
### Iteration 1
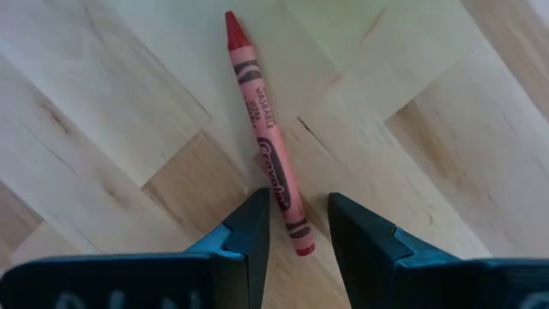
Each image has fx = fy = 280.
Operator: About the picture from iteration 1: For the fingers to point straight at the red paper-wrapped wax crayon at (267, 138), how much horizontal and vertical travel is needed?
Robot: 1.5 centimeters to the left; 2.5 centimeters up

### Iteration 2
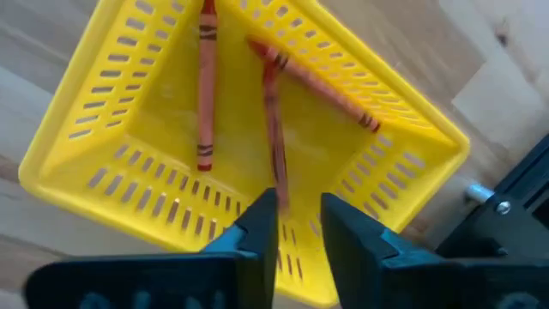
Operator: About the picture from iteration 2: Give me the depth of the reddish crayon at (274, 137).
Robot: 16.4 centimeters
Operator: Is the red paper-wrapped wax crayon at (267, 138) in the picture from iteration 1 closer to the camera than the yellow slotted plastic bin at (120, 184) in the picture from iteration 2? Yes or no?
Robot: Yes
